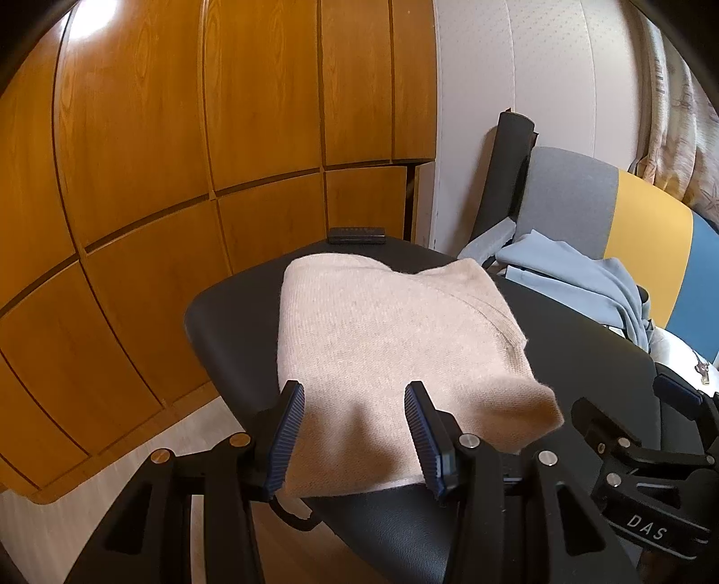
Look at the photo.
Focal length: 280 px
From point (x=527, y=157), how far is point (x=448, y=239) in millimetres? Answer in JSON. -> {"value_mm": 691}
how far away is point (x=229, y=107) from point (x=286, y=94)
Report lengths in millimetres. Answer in JSON. -> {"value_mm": 183}
I want the one farther from the camera, point (x=229, y=404) or point (x=448, y=239). Answer in JSON. -> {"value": "point (x=448, y=239)"}
Of point (x=527, y=157) and point (x=286, y=94), which one is farther from the camera? Answer in JSON. -> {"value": "point (x=527, y=157)"}
checking depth order, point (x=339, y=140) or point (x=229, y=107) nearer the camera? Answer in JSON. -> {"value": "point (x=229, y=107)"}
How far does the camera sit from point (x=175, y=270) in millimetres? Answer in JSON. -> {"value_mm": 613}
If I drew a straight line from point (x=175, y=270) to point (x=339, y=140), how long would it be in millimetres? Answer in JSON. -> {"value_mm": 666}
